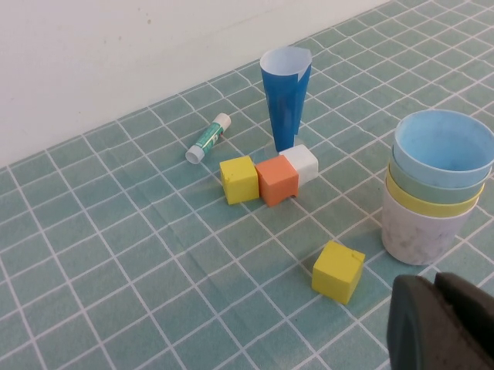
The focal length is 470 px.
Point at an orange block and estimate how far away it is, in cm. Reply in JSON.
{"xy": [279, 177], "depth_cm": 48.5}
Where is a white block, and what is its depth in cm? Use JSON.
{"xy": [299, 156], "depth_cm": 51.7}
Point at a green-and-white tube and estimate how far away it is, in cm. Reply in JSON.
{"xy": [197, 150], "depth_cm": 55.2}
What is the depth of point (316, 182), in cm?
52.8
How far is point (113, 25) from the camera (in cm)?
56.0
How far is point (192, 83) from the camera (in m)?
0.68
